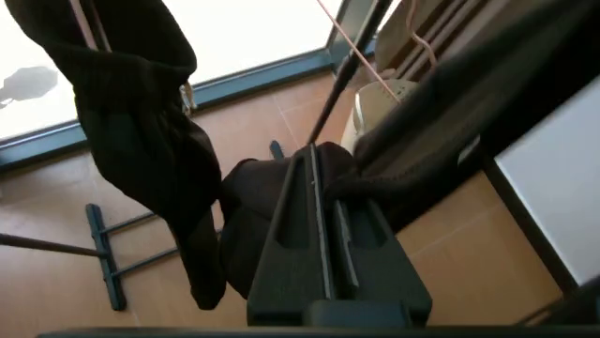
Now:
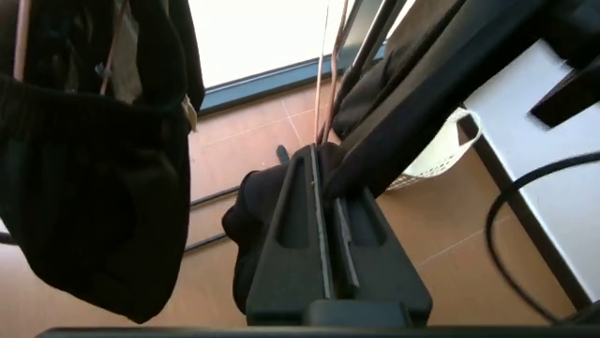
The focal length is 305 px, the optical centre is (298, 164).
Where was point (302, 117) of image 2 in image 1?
[295, 112]
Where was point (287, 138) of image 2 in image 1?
[280, 133]
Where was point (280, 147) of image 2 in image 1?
[274, 143]
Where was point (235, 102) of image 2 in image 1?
[226, 98]
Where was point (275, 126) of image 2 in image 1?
[267, 121]
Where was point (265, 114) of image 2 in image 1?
[257, 109]
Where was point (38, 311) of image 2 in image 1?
[27, 314]
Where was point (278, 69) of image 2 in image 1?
[269, 65]
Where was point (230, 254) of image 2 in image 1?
hidden
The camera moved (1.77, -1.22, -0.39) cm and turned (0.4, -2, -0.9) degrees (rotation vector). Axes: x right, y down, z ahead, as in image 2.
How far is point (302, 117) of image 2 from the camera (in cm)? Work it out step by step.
In image 1: (295, 112)
Lens distortion: small
With the camera's turn undone = (295, 112) rotated by (-0.4, 2, 0.9) degrees = (306, 114)
Shift in x = 306 - 302 = 4 px, too small to triangulate
Depth: about 142.3 cm
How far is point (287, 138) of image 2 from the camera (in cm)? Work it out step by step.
In image 1: (280, 133)
Lens distortion: small
With the camera's turn undone = (280, 133) rotated by (-0.4, 2, 0.9) degrees = (291, 135)
Shift in x = 291 - 287 = 4 px, too small to triangulate
Depth: about 137.3 cm
